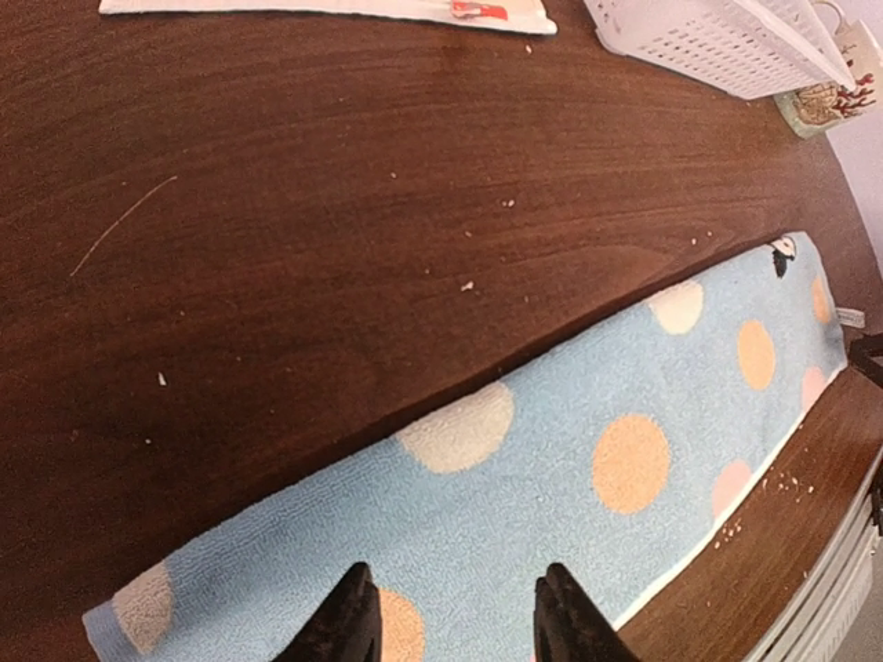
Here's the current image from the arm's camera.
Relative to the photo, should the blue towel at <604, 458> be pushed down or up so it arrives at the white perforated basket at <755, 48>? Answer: up
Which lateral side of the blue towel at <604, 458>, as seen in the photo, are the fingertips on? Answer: left
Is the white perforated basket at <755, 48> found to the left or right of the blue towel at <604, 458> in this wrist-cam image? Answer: right
